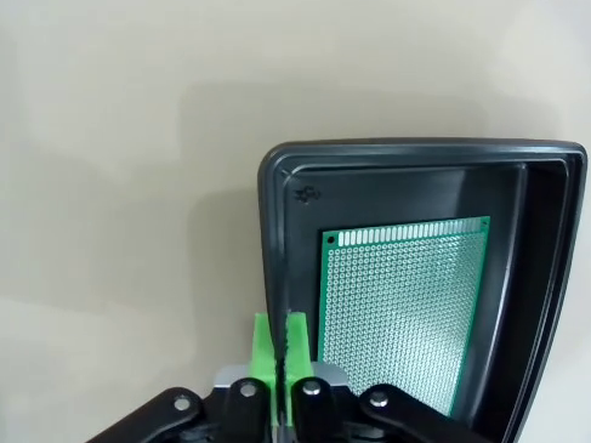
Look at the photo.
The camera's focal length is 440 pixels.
Q: Work out how far the spot at pixel column 27, row 16 is from the camera's viewpoint.
(1) 177 mm
(2) 117 mm
A: (2) 117 mm
Q: Camera distance of the spot at pixel column 439, row 196?
(1) 76 mm
(2) 159 mm
A: (2) 159 mm
Q: From the camera's point of view, is the spot at pixel column 180, row 412 more than 47 mm away?
(1) Yes
(2) No
A: (1) Yes
